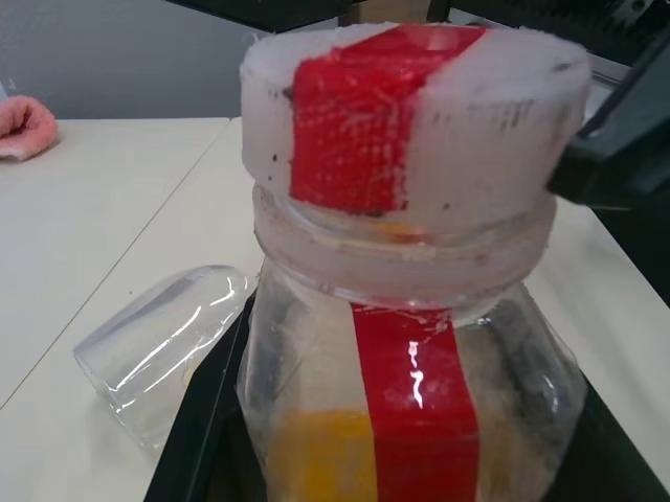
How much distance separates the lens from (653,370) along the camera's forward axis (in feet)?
0.775

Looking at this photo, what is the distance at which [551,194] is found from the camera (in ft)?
0.200

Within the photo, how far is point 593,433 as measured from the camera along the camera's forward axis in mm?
60

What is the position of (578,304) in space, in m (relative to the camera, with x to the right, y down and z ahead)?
(0.164, 0.034, 0.277)

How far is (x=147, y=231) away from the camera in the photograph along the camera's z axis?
36.0 centimetres

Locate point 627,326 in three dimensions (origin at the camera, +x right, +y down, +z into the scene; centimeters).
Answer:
(18.7, 4.6, 26.2)

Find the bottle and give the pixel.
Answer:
(414,387)

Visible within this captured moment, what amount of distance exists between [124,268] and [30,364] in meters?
0.094

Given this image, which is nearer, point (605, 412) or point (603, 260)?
point (605, 412)

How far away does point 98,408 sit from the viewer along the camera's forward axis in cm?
21.9

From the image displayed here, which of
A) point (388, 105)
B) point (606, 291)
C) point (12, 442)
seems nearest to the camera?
point (388, 105)

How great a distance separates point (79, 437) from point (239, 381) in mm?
198

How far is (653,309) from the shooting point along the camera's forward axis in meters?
0.275

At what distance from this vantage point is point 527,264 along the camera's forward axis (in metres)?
0.062

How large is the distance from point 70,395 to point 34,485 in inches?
1.84

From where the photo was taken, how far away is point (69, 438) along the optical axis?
8.15 inches

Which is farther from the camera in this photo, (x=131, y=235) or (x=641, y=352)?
(x=131, y=235)

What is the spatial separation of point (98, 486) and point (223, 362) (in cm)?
17.7
